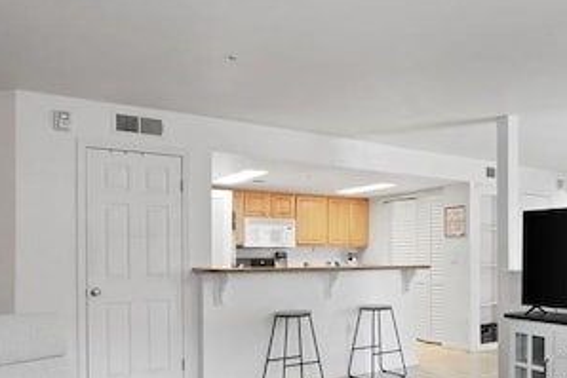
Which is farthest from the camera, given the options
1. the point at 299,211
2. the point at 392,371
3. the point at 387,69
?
the point at 299,211

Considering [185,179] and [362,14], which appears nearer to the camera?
[362,14]

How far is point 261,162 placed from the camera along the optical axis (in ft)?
18.3

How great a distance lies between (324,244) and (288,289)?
3060mm

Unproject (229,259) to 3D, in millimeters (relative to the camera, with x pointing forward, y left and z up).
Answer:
(7253, 633, -913)

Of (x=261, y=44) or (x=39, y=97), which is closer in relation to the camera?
(x=261, y=44)

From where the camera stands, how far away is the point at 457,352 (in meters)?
6.28

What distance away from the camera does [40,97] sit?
4.59 meters

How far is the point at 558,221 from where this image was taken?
12.3 ft

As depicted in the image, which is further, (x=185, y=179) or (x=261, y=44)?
(x=185, y=179)

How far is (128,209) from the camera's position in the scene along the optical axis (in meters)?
4.78

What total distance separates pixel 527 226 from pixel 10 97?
12.8 ft

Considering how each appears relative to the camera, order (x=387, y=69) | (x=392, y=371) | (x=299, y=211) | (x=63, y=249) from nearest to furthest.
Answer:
(x=387, y=69)
(x=63, y=249)
(x=392, y=371)
(x=299, y=211)

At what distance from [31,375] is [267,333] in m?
2.59

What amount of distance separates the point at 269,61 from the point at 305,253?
5.12 metres

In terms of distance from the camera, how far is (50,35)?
3.42m

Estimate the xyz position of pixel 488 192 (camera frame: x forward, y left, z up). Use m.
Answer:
(6.63, -2.58, -0.04)

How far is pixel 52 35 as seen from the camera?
3423 millimetres

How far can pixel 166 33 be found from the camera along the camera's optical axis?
3275 millimetres

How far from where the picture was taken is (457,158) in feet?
21.0

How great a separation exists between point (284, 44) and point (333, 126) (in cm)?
192

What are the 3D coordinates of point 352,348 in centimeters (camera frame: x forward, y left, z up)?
(533, -69, -159)

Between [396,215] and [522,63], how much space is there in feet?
15.5
